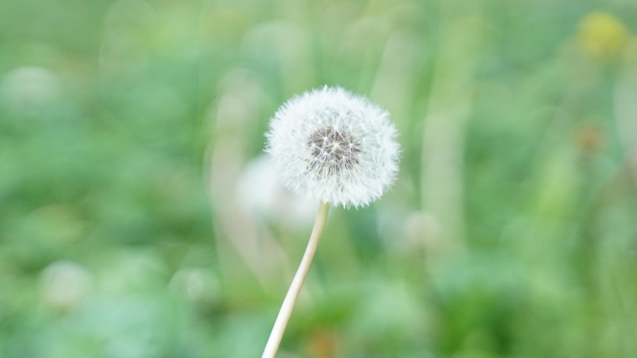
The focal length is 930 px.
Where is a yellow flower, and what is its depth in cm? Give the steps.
Pixel: (602, 35)
Opposite edges: (579, 24), (624, 46)
Size in pixels = sqrt((624 - 579)**2 + (46 - 24)**2) = 50 px
Actual size ~ 3.6 cm
Depth = focal length * actual size / size in pixels = 930 * 3.6 / 50 = 67.0 cm
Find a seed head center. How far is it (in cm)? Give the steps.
Pixel: (332, 150)
Opposite edges: (307, 147), (359, 151)
Size in pixels = sqrt((359 - 307)**2 + (151 - 147)**2) = 52 px
Actual size ~ 1.6 cm
Depth = focal length * actual size / size in pixels = 930 * 1.6 / 52 = 28.6 cm
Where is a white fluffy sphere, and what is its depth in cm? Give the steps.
Pixel: (334, 146)
Opposite edges: (271, 119), (395, 173)
Size in pixels = sqrt((395 - 271)**2 + (173 - 119)**2) = 135 px
Actual size ~ 4.1 cm
Depth = focal length * actual size / size in pixels = 930 * 4.1 / 135 = 28.2 cm
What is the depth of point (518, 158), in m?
0.615
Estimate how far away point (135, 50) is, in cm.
74.0
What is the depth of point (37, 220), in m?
0.509
